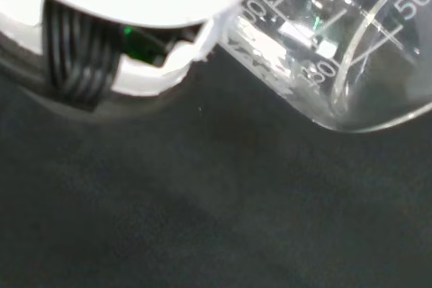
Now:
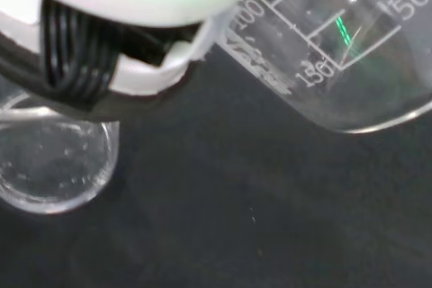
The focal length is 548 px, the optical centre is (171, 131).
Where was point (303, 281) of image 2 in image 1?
[241, 178]
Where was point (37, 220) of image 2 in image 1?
out of view
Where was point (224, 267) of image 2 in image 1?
[168, 155]
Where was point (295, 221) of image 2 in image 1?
[242, 120]
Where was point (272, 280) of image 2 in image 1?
[212, 174]
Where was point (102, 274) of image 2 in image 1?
[40, 146]
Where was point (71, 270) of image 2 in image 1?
[6, 136]
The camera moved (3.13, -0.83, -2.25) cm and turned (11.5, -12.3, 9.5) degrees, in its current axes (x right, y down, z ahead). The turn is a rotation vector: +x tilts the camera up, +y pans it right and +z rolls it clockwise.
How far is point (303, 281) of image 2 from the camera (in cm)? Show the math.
Match in image 1: (241, 178)
Lens distortion: small
With the camera's turn undone = (241, 178) rotated by (-11.5, 12.3, -9.5) degrees = (388, 274)
Parallax in x = 388 - 303 = 85 px
Pixels from centre = 388 - 171 = 217 px
Depth = (focal length * move right - pixels from centre * move ahead) / parallax = (548 * 3.13 - 217 * (-2.25)) / 85 = (1715.24 - (-488.25)) / 85 = 2203.49 / 85 = 25.9 cm
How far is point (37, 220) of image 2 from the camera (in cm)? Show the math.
Match in image 1: out of view, so can't triangulate
Depth by eye ~ 25.5 cm
